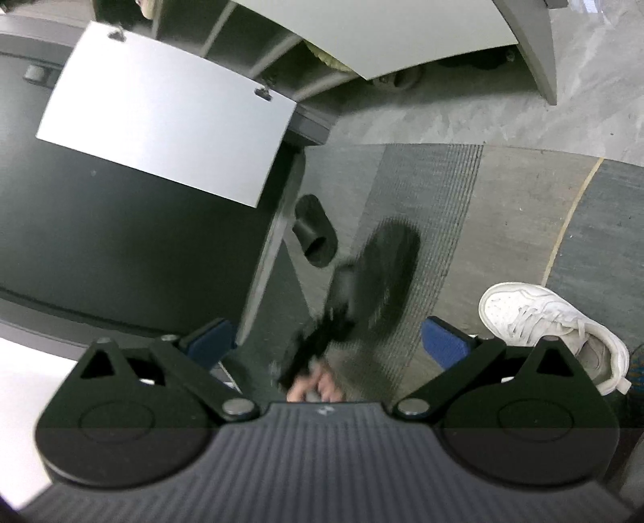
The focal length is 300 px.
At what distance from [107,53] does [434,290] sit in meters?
1.075

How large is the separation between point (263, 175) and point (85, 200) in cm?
66.3

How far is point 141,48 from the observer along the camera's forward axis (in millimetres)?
605

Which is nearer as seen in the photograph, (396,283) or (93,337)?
(396,283)

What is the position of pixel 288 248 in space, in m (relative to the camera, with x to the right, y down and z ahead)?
(-0.136, -0.014, 1.061)

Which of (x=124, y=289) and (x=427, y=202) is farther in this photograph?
(x=124, y=289)

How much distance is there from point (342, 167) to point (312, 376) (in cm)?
65.0

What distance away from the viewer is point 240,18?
0.726m

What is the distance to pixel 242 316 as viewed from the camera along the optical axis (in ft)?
4.026

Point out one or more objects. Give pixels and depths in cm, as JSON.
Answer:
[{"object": "dark panel", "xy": [121, 241], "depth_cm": 90.4}, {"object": "white door", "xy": [169, 125], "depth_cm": 73.6}, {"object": "white sneaker", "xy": [556, 322], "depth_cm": 29.4}, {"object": "slide", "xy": [316, 231], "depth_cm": 86.3}]

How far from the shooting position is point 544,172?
1.404 feet

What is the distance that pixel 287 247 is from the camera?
3.480 ft

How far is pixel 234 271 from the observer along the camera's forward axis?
1.169m

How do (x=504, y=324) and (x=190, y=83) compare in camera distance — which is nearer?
(x=504, y=324)

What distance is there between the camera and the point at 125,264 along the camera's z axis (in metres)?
0.930

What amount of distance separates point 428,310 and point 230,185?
26.78 inches

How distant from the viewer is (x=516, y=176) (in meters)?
0.475

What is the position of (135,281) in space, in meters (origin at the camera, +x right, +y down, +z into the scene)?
(-0.719, 0.112, 0.961)
